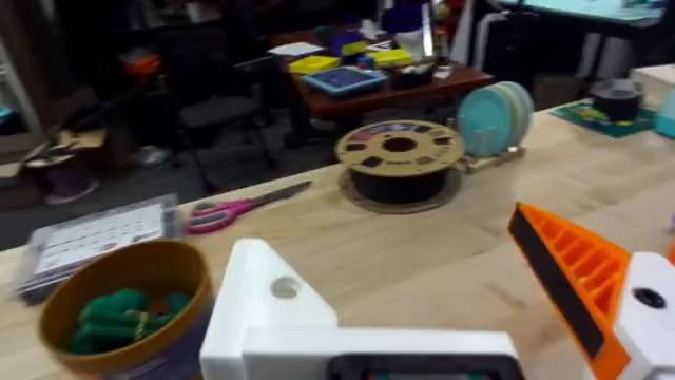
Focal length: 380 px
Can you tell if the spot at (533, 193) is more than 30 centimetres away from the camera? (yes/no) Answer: Yes.
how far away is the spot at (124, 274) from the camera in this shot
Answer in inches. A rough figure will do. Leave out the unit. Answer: 16
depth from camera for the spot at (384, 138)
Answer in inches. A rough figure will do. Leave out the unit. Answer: 25
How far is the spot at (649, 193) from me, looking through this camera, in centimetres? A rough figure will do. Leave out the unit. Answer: 55
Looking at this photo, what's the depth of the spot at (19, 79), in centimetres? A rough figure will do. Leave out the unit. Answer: 266
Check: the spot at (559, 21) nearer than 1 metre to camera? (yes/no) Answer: No.
